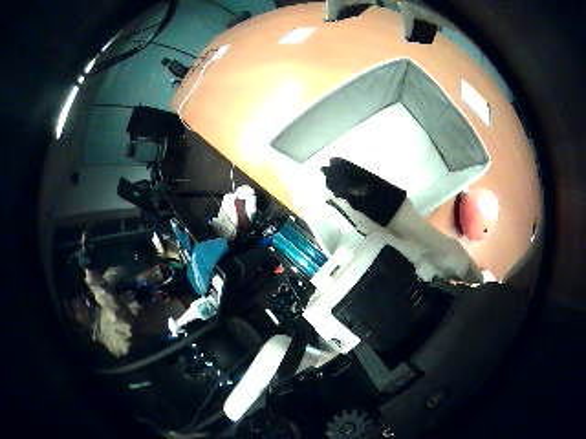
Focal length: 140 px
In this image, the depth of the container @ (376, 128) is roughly 26.4 centimeters.
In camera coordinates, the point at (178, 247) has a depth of 63.6 centimeters.
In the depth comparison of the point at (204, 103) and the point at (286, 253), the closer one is the point at (286, 253).
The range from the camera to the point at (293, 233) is 45.2 centimeters.
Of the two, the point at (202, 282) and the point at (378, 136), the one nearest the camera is the point at (378, 136).
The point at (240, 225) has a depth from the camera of 108.4 centimeters.
